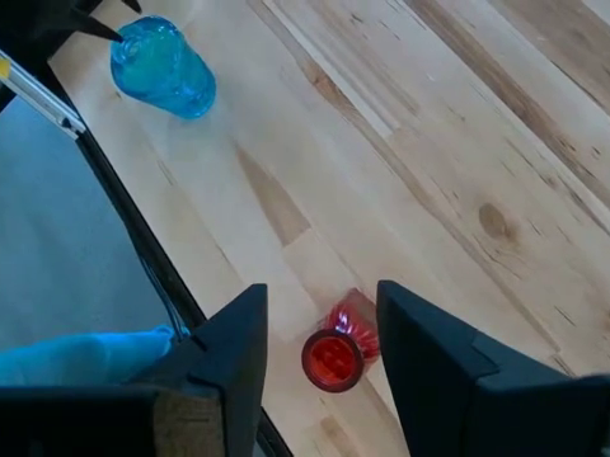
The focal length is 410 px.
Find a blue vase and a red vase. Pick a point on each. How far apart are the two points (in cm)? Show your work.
Blue vase: pixel (162, 74), depth ≈ 33.6 cm
Red vase: pixel (342, 348), depth ≈ 24.3 cm
Difference in the image plane ≈ 23.8 cm
Depth difference = 33.6 − 24.3 = 9.3 cm
Distance = √(difference in the image plane² + depth difference²) = √(23.8² + 9.3²) = 25.6 cm
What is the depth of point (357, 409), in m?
0.342
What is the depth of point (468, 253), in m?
0.324
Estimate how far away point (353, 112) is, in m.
0.362
